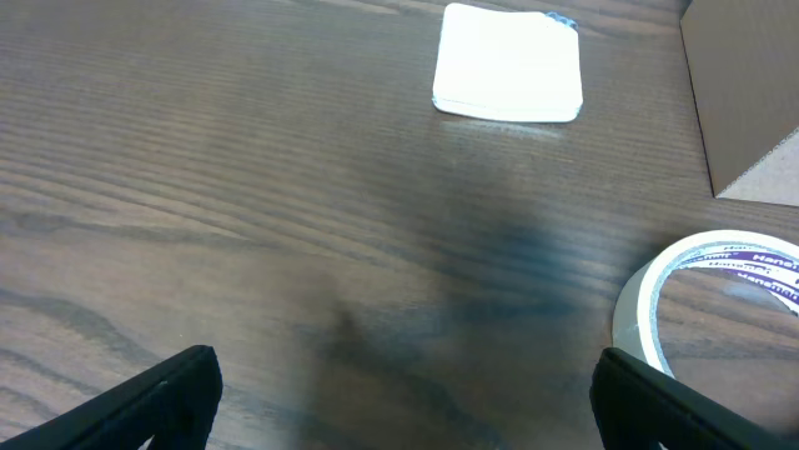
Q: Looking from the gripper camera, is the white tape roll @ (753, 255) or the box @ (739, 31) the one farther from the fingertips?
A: The box.
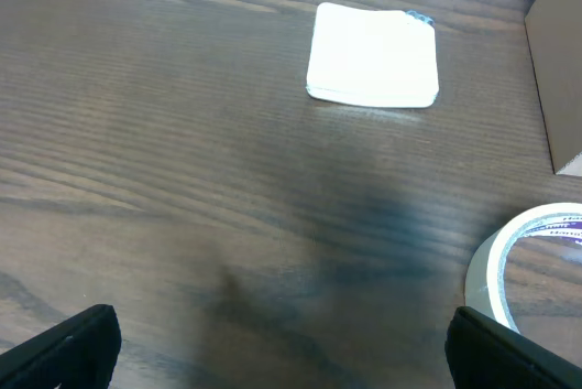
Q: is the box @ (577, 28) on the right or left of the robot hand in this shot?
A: Right.
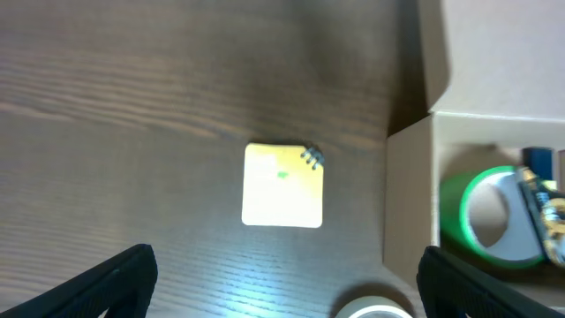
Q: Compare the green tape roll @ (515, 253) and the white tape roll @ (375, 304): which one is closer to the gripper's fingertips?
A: The white tape roll.
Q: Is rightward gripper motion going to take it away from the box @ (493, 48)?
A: No.
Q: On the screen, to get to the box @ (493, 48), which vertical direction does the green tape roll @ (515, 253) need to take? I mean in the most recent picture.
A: Up.
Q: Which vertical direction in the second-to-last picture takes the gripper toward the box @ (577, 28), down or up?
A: Up.
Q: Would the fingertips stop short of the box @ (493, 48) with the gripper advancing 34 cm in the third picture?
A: No.
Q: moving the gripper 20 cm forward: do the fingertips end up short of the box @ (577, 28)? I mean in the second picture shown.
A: No.
